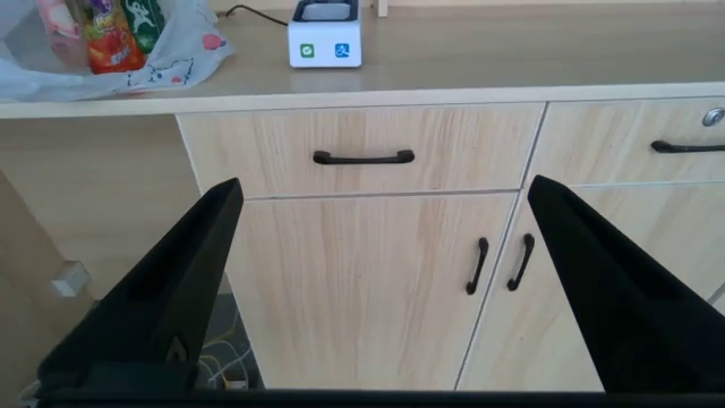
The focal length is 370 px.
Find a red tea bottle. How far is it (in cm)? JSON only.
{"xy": [111, 34], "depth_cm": 43.9}
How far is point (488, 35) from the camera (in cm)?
64.3
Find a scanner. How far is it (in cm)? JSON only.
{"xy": [325, 40], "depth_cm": 48.2}
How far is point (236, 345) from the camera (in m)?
1.197
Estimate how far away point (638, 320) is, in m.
0.075
